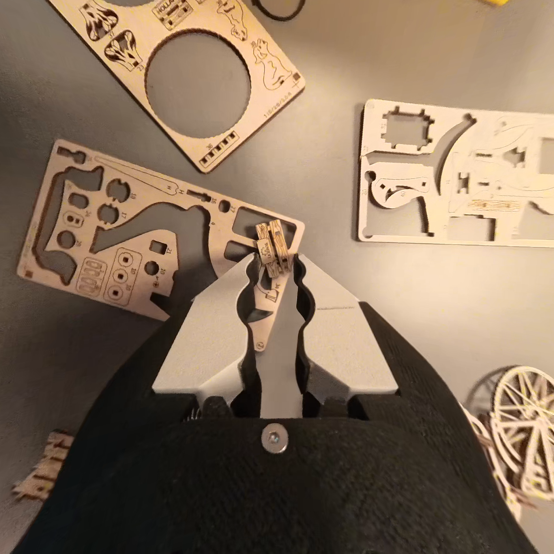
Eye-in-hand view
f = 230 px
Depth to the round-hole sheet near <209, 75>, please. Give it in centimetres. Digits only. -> 15.1
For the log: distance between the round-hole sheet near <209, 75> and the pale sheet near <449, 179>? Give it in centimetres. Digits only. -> 17.5
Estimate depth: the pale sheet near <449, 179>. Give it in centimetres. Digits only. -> 16.0
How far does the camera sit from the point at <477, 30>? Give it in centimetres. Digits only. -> 15.7
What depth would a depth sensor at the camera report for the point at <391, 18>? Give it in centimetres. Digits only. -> 15.4
